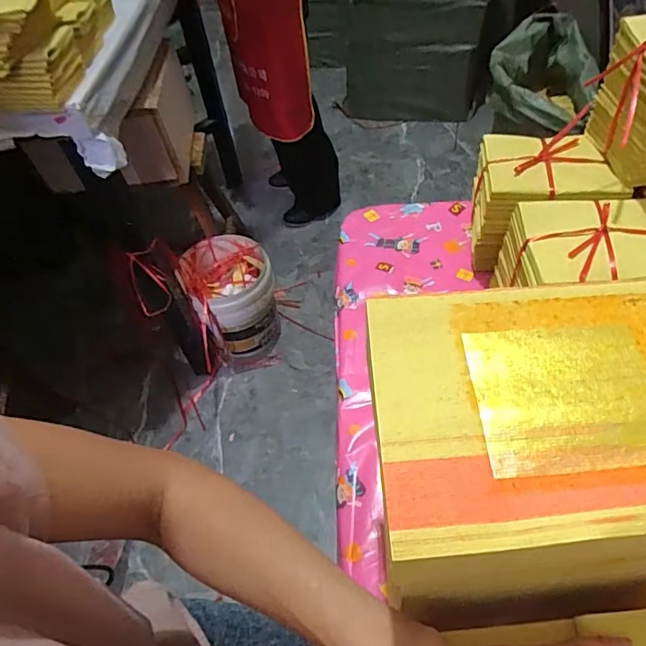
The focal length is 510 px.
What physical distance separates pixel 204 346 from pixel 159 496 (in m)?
1.09

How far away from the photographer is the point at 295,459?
132.2cm

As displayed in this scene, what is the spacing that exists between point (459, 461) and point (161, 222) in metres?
1.66

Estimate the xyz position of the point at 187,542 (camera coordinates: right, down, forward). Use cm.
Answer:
(-9.0, 14.9, 35.6)

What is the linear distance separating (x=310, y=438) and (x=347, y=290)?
787 millimetres

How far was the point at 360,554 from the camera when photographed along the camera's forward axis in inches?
18.32

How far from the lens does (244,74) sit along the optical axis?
1.53m

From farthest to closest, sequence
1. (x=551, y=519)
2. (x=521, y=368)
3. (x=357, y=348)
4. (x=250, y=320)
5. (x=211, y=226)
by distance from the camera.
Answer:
1. (x=211, y=226)
2. (x=250, y=320)
3. (x=357, y=348)
4. (x=521, y=368)
5. (x=551, y=519)

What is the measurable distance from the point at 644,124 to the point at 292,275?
52.84 inches

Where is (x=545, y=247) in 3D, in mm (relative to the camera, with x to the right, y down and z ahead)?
(228, -77, 499)

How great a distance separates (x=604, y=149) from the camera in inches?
21.93

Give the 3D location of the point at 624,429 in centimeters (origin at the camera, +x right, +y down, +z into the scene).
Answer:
(16.6, 5.9, 26.3)

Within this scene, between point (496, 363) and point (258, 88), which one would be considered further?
point (258, 88)

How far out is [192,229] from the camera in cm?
179.1

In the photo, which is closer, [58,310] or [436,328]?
[436,328]

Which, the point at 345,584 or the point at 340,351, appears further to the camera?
the point at 340,351

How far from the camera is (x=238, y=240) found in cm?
148.4

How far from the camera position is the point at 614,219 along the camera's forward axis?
19.65 inches

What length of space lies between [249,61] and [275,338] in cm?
77.7

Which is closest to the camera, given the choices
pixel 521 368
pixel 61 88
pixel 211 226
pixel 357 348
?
pixel 521 368

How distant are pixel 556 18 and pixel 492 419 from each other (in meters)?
1.61

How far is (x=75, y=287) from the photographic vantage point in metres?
1.55

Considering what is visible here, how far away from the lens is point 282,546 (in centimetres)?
34.6
